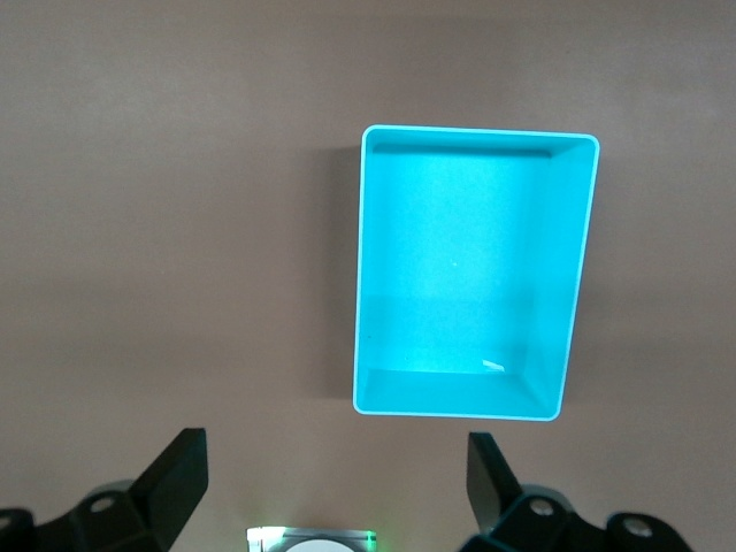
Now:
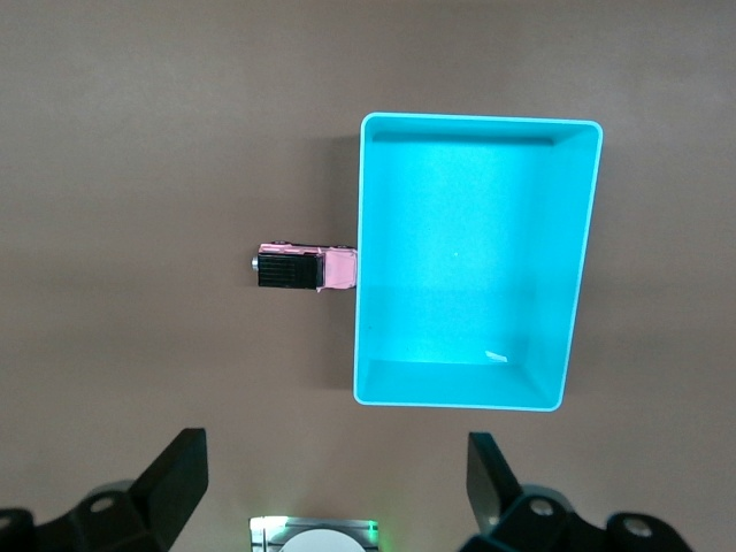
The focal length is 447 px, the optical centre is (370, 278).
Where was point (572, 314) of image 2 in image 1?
[570, 324]
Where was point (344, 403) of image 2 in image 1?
[343, 412]
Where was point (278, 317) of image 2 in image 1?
[278, 327]
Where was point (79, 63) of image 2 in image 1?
[83, 74]
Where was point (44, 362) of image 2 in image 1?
[42, 371]
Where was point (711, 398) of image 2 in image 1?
[708, 408]
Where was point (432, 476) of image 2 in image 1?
[431, 486]
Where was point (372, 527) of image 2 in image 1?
[370, 537]
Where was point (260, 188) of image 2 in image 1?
[261, 197]
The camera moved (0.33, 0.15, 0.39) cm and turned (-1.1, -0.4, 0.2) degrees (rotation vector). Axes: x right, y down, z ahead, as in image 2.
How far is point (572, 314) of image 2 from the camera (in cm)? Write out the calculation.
Match in image 1: (570, 324)
Lens distortion: small
With the camera's turn undone = (570, 324) rotated by (1.1, 0.4, -0.2) degrees = (574, 315)
Disparity in x = 574 - 572 = 2 px, too small to triangulate
Estimated depth ≈ 49.5 cm
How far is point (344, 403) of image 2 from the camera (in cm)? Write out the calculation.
Match in image 1: (343, 412)
Lens distortion: small
With the camera's turn undone = (343, 412) rotated by (1.1, 0.4, -0.2) degrees = (347, 403)
Disparity in x = 347 - 344 = 3 px, too small to triangulate
Estimated depth ≈ 63.5 cm
